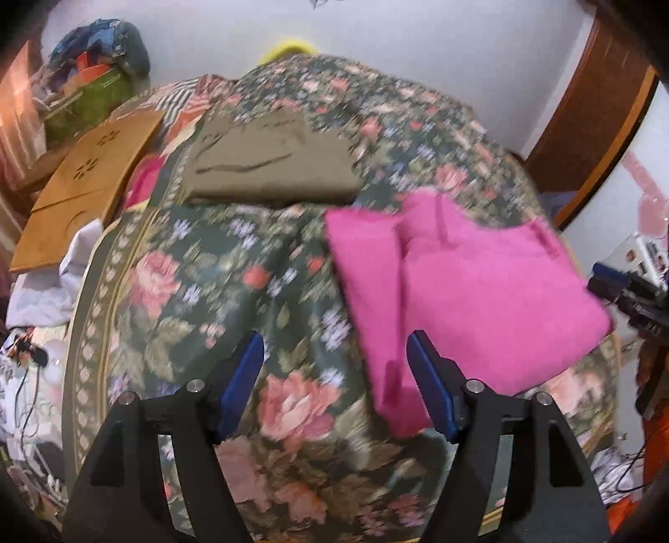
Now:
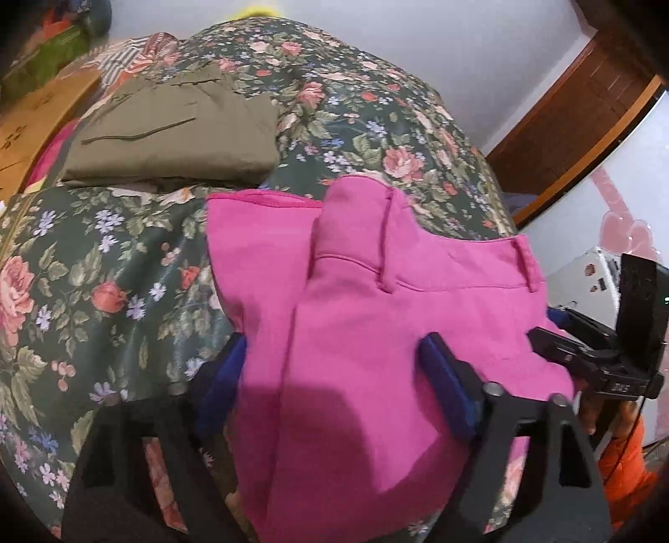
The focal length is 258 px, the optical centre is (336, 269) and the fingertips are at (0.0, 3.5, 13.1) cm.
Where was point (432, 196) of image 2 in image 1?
[477, 201]
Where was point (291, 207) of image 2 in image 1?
[382, 220]
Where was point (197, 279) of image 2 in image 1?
[324, 264]
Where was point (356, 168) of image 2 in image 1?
[416, 185]
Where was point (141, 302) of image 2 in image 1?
[278, 281]
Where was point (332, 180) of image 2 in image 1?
[403, 196]
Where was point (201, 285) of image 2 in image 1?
[327, 267]
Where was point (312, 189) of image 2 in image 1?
[390, 203]
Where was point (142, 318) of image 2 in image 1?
[279, 293]
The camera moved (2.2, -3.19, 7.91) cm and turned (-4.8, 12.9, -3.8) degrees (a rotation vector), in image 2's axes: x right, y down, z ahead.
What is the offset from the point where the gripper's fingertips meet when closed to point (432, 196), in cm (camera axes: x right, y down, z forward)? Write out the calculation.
Match in image 1: (477, 201)
Lens distortion: too large to triangulate
Depth by eye: about 29.8 cm
Right of the camera: about 12.2 cm
Down from the camera: about -9.1 cm
Offset = (right, down, depth) - fingertips = (12.2, -9.1, 29.8) - (0.0, 3.5, 13.1) = (12.2, -12.6, 16.7) cm
Between the fingers? no
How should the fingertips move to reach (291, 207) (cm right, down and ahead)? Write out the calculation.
Match in image 1: (382, 220)
Lens distortion: too large to triangulate
Depth by eye: about 13.9 cm
Right of the camera = (x - centre x) * depth / focal length = (291 - 336) * 13.9 / 258 = -2.4 cm
Down from the camera = (y - centre y) * depth / focal length = (207 - 269) * 13.9 / 258 = -3.3 cm
Offset = (right, down, depth) - fingertips = (-2.4, -3.3, 13.9) - (0.0, 3.5, 13.1) = (-2.4, -6.8, 0.8) cm
Between the fingers? no
